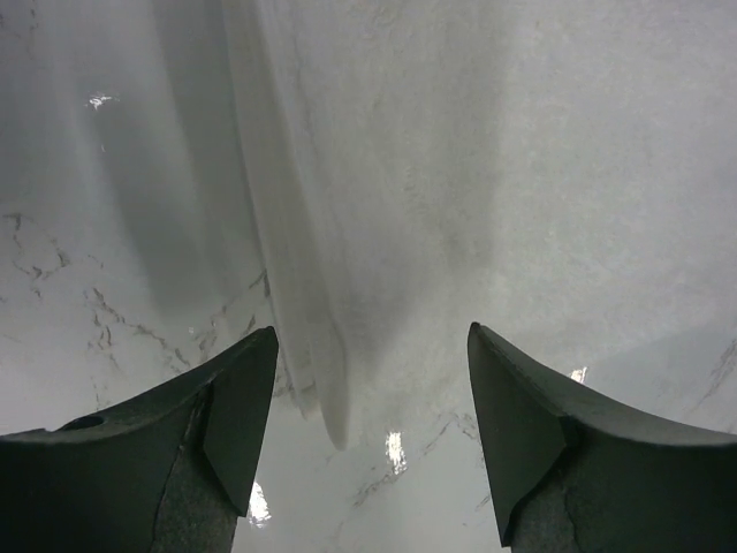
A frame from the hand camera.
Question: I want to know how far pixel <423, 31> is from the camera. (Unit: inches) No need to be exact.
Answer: 6 in

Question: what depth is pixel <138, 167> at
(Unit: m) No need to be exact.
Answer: 0.14 m

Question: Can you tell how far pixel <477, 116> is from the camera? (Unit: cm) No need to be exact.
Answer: 16 cm

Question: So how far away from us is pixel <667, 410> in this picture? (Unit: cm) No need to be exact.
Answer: 32 cm

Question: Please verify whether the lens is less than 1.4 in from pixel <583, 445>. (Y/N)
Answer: N

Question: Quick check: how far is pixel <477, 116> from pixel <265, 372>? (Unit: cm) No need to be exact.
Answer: 11 cm

